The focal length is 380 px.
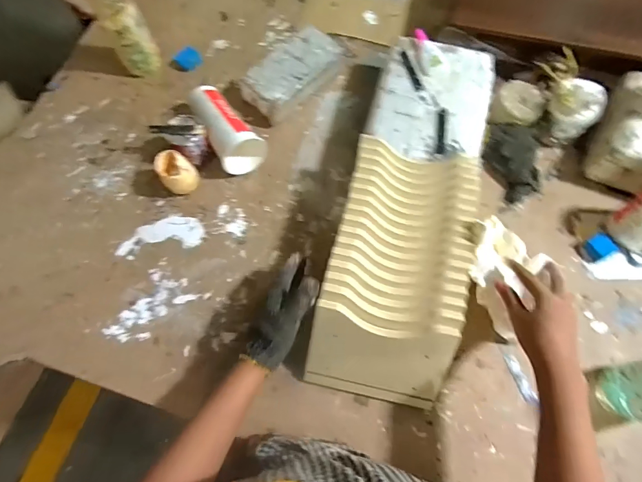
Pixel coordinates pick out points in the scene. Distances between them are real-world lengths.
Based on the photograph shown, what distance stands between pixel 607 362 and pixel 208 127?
0.778m

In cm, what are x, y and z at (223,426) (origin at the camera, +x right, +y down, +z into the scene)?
(-11.6, 22.0, 45.6)

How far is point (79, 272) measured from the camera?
2.093 ft

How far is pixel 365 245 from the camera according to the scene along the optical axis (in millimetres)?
559

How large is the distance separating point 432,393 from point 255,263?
1.131ft

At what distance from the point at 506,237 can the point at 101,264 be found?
2.159 ft

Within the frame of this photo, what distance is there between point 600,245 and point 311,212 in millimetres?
511

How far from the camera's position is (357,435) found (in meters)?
0.562

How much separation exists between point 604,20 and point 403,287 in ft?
2.516

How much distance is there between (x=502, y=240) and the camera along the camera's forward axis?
0.596m

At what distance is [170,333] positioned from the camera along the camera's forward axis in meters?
0.612

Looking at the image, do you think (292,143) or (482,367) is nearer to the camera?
(482,367)

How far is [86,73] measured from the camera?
2.560ft

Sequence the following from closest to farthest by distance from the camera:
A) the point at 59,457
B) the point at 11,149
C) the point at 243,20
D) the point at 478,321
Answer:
1. the point at 478,321
2. the point at 11,149
3. the point at 243,20
4. the point at 59,457

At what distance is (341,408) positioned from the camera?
56.8 centimetres

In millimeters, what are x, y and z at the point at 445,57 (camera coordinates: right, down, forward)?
(227, -335, 703)

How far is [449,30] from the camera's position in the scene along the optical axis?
85.3 centimetres

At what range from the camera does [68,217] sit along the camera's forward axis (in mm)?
677

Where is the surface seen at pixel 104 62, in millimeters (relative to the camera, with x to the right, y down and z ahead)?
(-466, -384, 831)

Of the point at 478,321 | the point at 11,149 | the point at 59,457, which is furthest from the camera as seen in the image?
the point at 59,457

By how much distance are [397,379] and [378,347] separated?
0.201ft

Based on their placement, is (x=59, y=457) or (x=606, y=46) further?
(x=59, y=457)

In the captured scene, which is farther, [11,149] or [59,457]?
[59,457]
